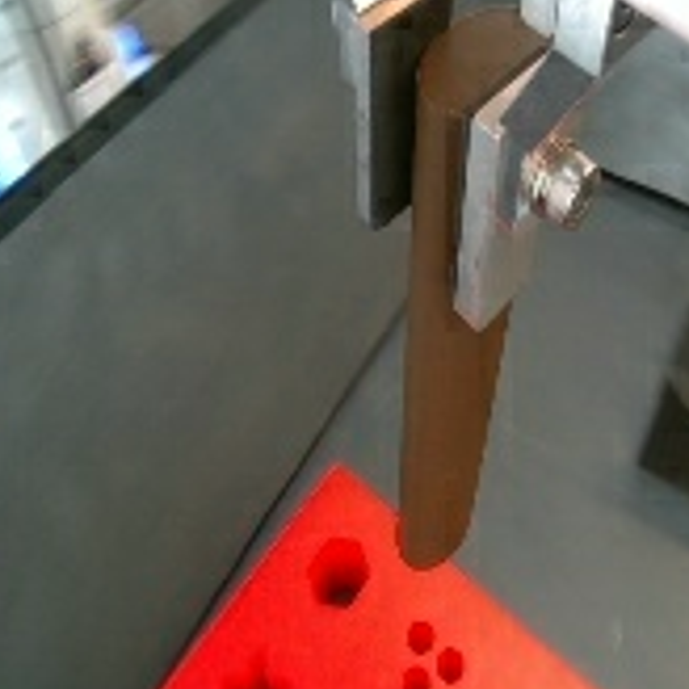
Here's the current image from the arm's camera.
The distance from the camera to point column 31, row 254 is 400 millimeters.
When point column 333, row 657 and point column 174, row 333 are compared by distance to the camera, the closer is point column 333, row 657.
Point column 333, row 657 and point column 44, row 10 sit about 457 millimeters from each other.
